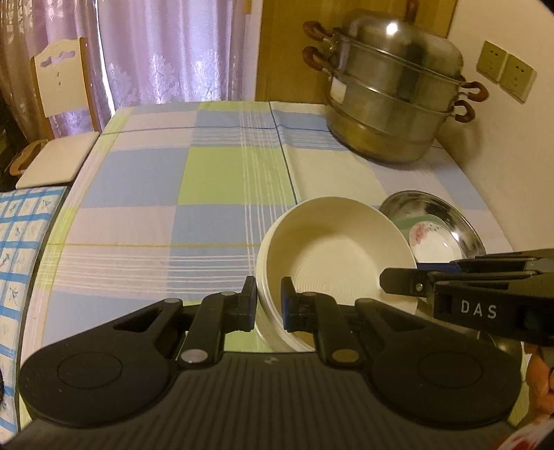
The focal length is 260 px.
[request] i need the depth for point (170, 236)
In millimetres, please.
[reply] Looks like 329 millimetres.
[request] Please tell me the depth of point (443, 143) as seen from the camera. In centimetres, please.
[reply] It's about 58.5 centimetres away.
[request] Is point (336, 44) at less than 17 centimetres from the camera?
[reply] nope
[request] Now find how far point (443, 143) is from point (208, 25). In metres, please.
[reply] About 1.243 metres apart.
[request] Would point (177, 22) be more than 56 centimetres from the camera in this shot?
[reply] yep
